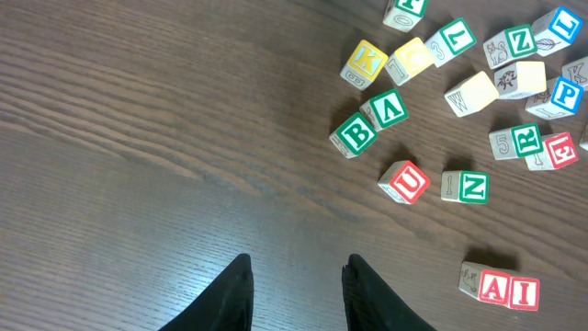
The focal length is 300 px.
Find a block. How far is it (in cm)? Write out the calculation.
Position in the image: (366, 62)
Edge pixels: (351, 84), (376, 47)
Size in the image = √((376 - 351)² + (84 - 47)²) = 45 px
Actual size ≈ 4.1 cm
Depth = focal length · actual size / size in the image = 300 · 4.1 / 45 = 27.3 cm
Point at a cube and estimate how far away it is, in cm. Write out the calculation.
Position in the image: (511, 45)
Edge pixels: (504, 31), (515, 60)
Size in the image = √((515 - 504)² + (60 - 31)²) = 31 px
Actual size ≈ 3.1 cm
Depth = focal length · actual size / size in the image = 300 · 3.1 / 31 = 30.0 cm
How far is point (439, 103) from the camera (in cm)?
31.3
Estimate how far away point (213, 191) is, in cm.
28.7
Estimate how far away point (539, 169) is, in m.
0.30
